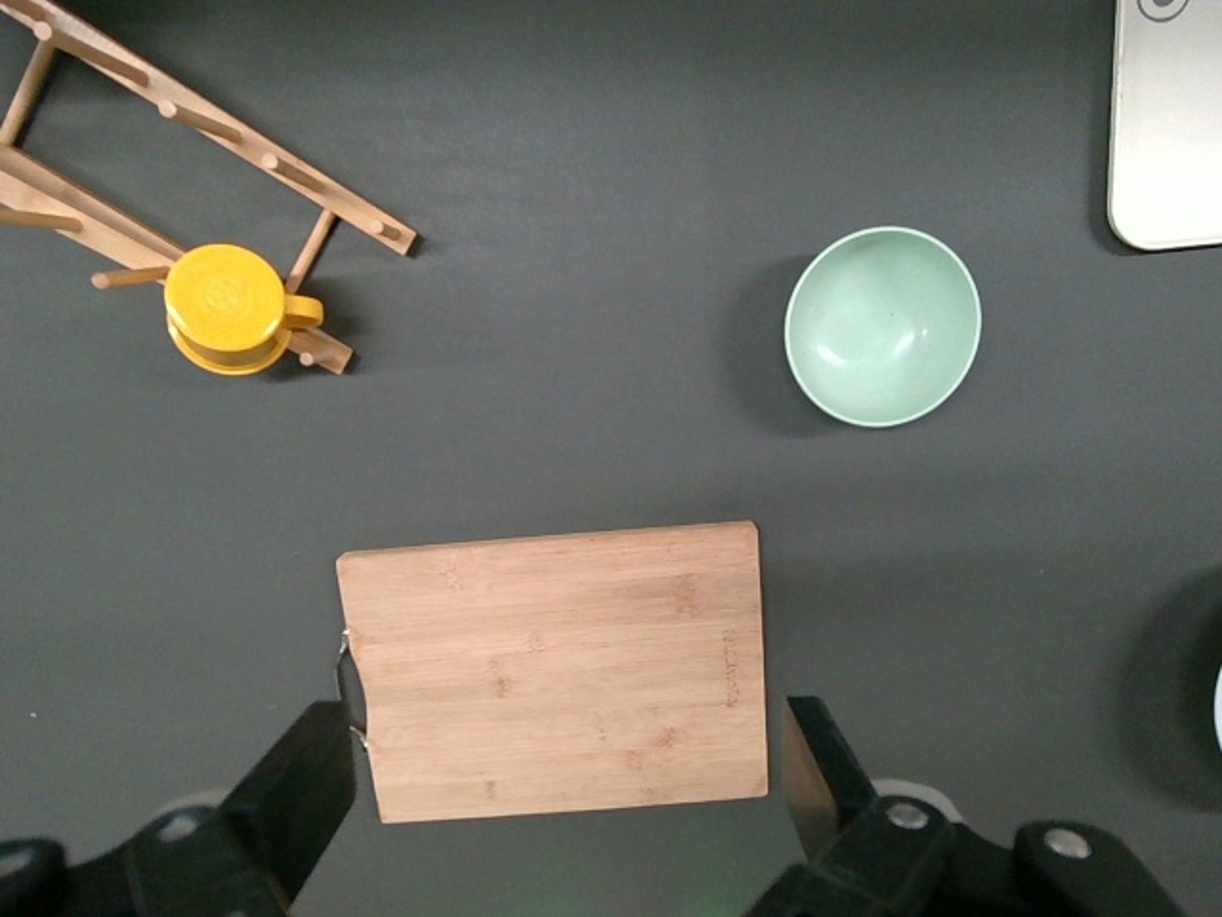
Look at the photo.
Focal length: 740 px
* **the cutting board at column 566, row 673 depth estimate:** 60 centimeters.
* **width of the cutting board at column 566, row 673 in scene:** 32 centimeters.
